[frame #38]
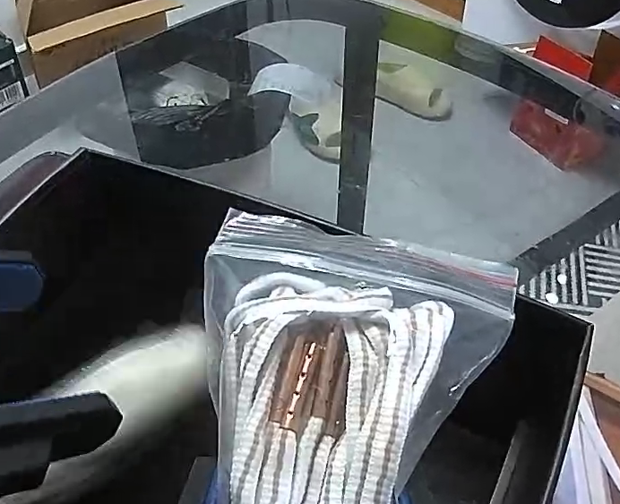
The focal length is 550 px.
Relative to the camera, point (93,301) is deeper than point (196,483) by 9.1 cm.
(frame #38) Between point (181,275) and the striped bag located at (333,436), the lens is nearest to the striped bag located at (333,436).
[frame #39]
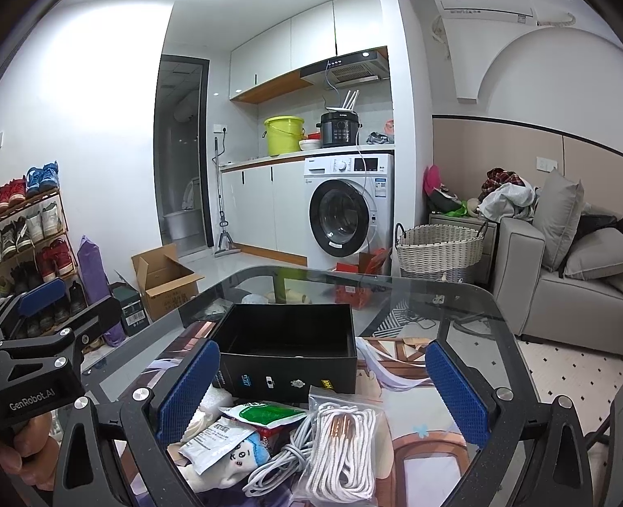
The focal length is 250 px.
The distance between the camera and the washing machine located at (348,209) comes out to 153.2 cm.
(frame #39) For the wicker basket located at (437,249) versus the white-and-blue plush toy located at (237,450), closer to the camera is the white-and-blue plush toy.
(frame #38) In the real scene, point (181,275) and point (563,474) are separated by 15.6 cm, point to point.
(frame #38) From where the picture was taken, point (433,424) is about 11.1 cm away.
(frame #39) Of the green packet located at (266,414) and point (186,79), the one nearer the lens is the green packet located at (266,414).
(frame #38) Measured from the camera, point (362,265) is 13.3 cm away.
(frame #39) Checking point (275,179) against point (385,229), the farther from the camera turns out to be point (275,179).
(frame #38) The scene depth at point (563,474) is 16.9 cm.
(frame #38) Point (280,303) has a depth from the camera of 12.2 cm.
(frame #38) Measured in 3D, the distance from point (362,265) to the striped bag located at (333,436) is 4.3 cm.
